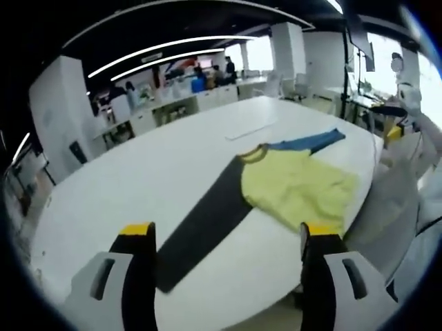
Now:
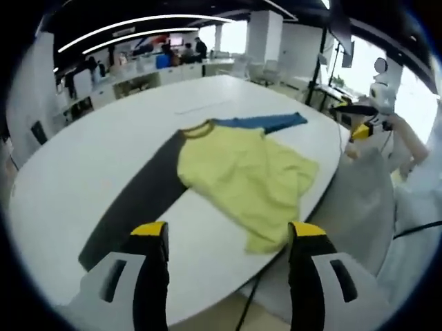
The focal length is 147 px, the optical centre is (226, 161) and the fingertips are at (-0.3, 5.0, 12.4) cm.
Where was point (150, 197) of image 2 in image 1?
[219, 217]
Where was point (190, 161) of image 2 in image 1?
[252, 184]
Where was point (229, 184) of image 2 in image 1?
[287, 202]
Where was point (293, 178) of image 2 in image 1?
[338, 192]
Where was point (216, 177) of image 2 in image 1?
[276, 197]
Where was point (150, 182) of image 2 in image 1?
[218, 204]
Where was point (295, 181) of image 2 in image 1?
[340, 194]
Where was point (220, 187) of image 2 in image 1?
[281, 206]
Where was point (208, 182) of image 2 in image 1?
[270, 201]
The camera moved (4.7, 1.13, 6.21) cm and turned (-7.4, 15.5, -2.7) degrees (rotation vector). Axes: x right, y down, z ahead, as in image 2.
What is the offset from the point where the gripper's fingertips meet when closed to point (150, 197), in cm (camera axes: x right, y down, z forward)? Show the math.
Match in image 1: (219, 217)
Lens distortion: too large to triangulate
Depth by eye ≈ 27.5 cm
Right of the camera ≈ -16.2 cm
Down from the camera ≈ 7.7 cm
Offset = (right, down, depth) - fingertips = (-16.2, 7.7, 27.5) - (-0.3, 5.0, 12.4) = (-15.9, 2.7, 15.1) cm
Would the fingertips close on that exact spot? no
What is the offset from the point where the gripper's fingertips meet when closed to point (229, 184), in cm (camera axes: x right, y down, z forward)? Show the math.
Match in image 1: (287, 202)
Lens distortion: too large to triangulate
Depth by eye ≈ 31.3 cm
Right of the camera = (x - centre x) * depth / focal length = (229 - 226) * 31.3 / 147 = 0.6 cm
Down from the camera = (y - centre y) * depth / focal length = (184 - 161) * 31.3 / 147 = 4.9 cm
Offset = (right, down, depth) - fingertips = (0.6, 4.9, 31.3) - (-0.3, 5.0, 12.4) = (0.9, -0.1, 18.9) cm
Would the fingertips close on that exact spot? no
